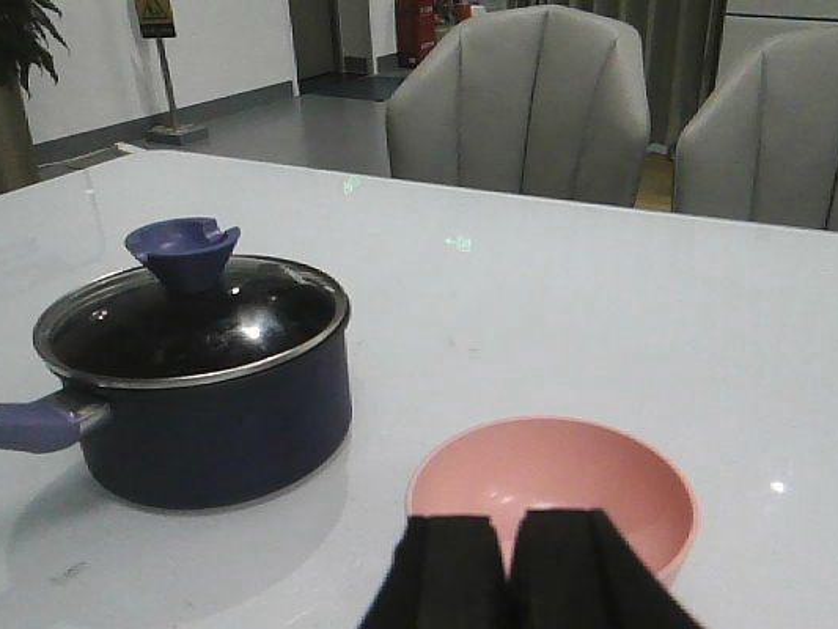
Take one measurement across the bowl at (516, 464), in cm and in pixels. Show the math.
True span ≈ 13.2 cm
Opposite edges: (412, 478), (697, 509)
Apparent span = √((697 − 412)² + (509 − 478)²) = 287 px
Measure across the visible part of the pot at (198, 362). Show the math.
True span ≈ 18.3 cm
Opposite edges: (45, 310), (346, 429)
Apparent span = √((346 − 45)² + (429 − 310)²) = 324 px
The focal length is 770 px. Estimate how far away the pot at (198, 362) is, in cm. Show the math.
Distance from the camera = focal length × true span / apparent span = 770 × 18.3 / 324 = 43.5 cm
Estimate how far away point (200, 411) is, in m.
0.40
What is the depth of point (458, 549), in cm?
10.0
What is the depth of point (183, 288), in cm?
43.2
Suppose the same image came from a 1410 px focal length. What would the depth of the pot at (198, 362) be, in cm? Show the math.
Distance from the camera = focal length × true span / apparent span = 1410 × 18.3 / 324 = 79.6 cm
